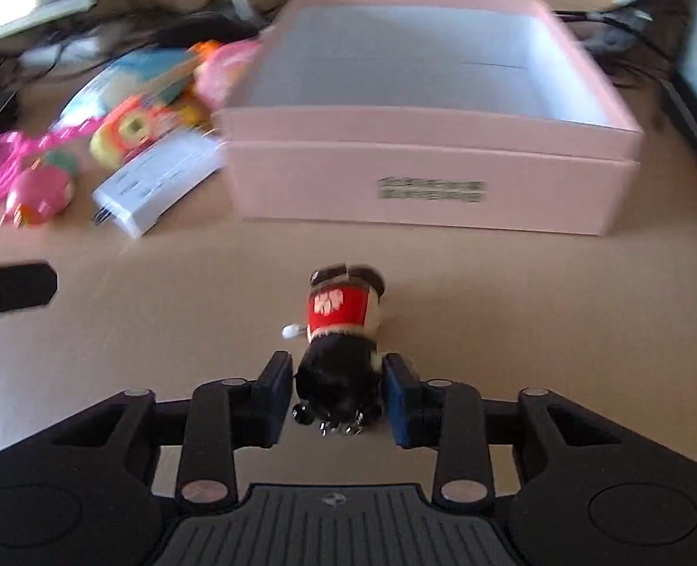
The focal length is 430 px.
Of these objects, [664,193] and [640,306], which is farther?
[664,193]

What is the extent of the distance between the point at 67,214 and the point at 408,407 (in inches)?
10.33

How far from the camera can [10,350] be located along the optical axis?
0.189 m

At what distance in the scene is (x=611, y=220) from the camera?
204mm

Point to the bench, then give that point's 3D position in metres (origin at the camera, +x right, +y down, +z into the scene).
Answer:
[534,331], at (0.082, 0.022, 0.183)

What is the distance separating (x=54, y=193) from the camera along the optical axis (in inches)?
9.15

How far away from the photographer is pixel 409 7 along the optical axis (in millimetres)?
313

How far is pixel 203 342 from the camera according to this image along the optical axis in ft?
0.623

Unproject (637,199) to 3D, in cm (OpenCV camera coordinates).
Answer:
(18.0, -4.9, 22.9)

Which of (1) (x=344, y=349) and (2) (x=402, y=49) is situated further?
(2) (x=402, y=49)

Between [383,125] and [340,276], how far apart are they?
0.250 feet

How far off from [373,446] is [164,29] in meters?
0.430

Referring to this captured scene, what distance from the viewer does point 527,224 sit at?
21.6 cm

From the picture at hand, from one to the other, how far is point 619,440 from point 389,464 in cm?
10.2

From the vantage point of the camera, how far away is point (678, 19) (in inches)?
10.67

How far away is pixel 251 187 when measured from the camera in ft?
0.710

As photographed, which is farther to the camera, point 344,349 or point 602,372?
point 602,372

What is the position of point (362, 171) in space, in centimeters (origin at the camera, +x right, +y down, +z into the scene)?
(0.7, -5.3, 20.5)

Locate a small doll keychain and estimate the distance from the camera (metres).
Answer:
(341, 331), 0.137 metres

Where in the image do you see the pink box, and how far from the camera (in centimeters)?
(422, 178), 20.5 centimeters
